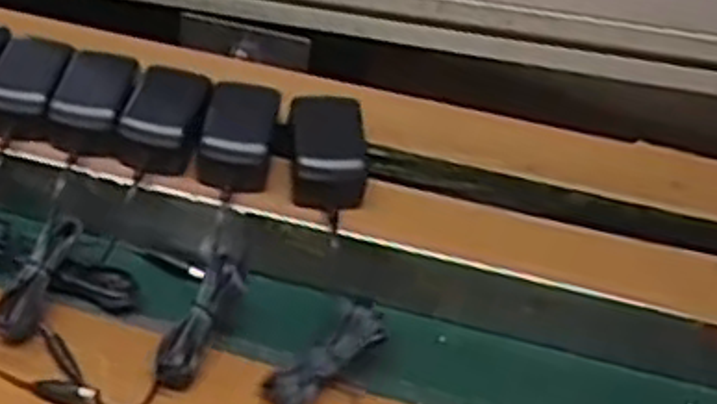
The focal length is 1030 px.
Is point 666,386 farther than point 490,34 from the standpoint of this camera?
No

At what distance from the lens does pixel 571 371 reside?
595mm

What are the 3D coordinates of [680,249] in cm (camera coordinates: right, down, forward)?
(17.6, 2.5, 59.8)

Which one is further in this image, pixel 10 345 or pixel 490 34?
pixel 490 34

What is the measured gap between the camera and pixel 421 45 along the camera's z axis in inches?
26.44

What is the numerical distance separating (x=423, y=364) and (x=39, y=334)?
0.692ft

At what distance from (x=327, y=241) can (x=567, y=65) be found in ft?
0.637

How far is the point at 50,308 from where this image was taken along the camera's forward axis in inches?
22.47

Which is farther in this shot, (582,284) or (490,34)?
(490,34)

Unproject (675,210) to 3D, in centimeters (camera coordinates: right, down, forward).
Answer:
(18.0, 0.4, 61.9)

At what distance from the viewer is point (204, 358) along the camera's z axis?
0.566 m

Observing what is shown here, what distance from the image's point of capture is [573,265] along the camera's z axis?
1.903ft

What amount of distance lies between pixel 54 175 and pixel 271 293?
0.146m

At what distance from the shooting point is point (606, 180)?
2.055 ft

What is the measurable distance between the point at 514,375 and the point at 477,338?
3.0 centimetres

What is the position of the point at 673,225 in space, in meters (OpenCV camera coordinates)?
(0.177, 0.012, 0.612)

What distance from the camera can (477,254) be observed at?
0.579 m

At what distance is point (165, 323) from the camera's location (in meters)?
0.580

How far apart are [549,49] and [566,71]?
19 millimetres

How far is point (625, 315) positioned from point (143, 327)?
0.858 ft

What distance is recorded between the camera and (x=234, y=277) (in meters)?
0.576
